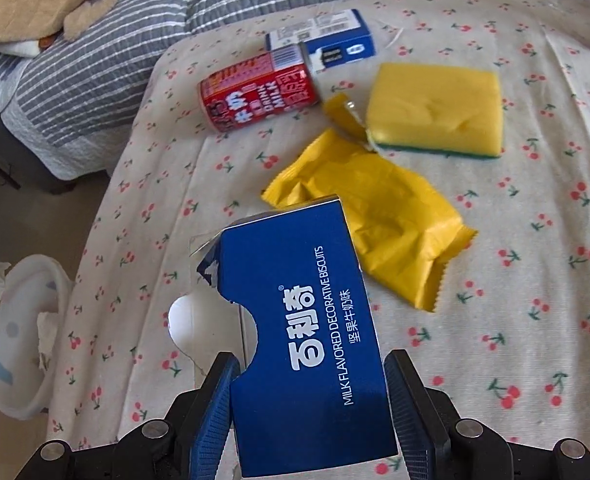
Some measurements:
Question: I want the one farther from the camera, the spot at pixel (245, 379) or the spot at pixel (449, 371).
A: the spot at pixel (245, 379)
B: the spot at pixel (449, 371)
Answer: B

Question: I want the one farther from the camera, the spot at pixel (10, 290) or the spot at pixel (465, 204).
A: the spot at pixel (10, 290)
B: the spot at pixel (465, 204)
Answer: A

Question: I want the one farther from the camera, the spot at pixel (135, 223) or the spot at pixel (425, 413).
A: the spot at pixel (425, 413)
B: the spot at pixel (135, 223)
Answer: B

